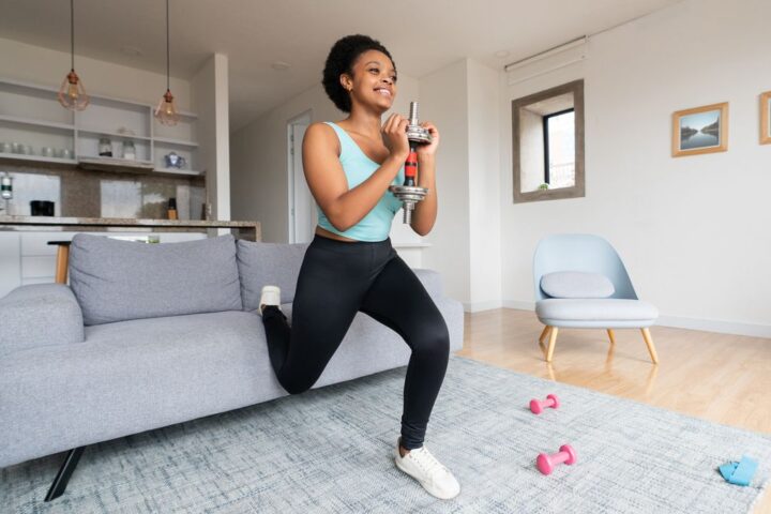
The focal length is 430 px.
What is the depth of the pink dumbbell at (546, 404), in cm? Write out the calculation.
Edges: (528, 408), (558, 399)
Physical size ~ 12.6 cm
Apparent size = sqrt((558 - 528)**2 + (408 - 399)**2) = 31 px
Distance from the camera = focal length * physical size / apparent size = 430 * 12.6 / 31 = 174.8 cm
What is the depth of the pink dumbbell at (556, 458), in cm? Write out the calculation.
Edges: (535, 467), (575, 452)
Physical size ~ 12.6 cm
Apparent size = sqrt((575 - 535)**2 + (467 - 452)**2) = 43 px
Distance from the camera = focal length * physical size / apparent size = 430 * 12.6 / 43 = 126.0 cm
